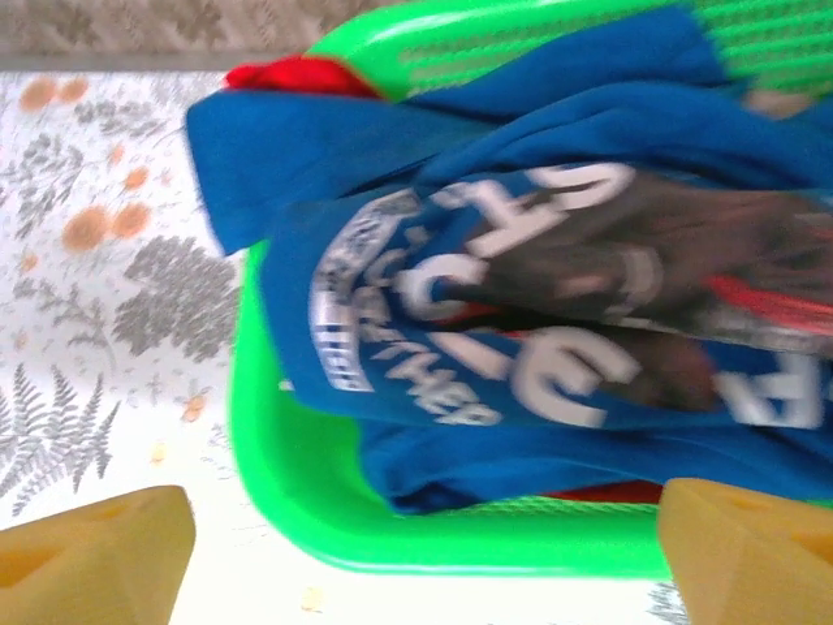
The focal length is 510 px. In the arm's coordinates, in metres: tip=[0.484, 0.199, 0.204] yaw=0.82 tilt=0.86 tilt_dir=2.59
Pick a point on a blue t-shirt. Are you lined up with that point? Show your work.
Blue t-shirt: pixel (521, 324)
Spot straight below the gripper: (485, 514)
Gap right in the picture ≈ 0.020 m
Gap up in the picture ≈ 0.055 m
Picture right, in the arm's axes = (cos(yaw), sin(yaw)) = (cos(0.82), sin(0.82)) = (0.682, 0.731)
Picture up, in the arm's axes = (-sin(yaw), cos(yaw)) = (-0.731, 0.682)
Move = gap right × picture right + gap up × picture up = 0.020 × (0.682, 0.731) + 0.055 × (-0.731, 0.682) = (-0.027, 0.052) m
Goal = tip + move = (0.484, 0.199) + (-0.027, 0.052) = (0.457, 0.251) m
Distance to move = √((-0.027)² + 0.052²) = 0.059 m
Lined up (within 0.02 m)? 0.059 ≥ 0.02, so no
